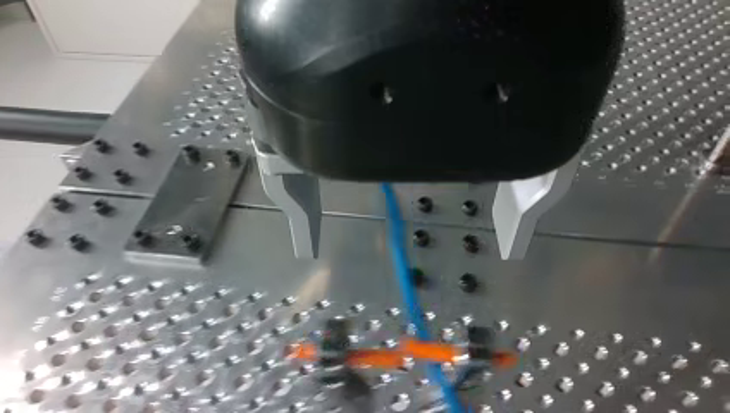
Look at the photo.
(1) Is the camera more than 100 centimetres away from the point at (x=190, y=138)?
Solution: no
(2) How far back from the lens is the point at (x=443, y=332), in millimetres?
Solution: 283 millimetres
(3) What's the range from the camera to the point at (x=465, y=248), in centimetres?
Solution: 32.2 centimetres
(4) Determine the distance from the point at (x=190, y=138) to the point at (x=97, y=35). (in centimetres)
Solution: 155.6 centimetres
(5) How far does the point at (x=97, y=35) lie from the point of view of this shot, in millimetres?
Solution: 1664 millimetres
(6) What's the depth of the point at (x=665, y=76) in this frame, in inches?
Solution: 17.5 inches
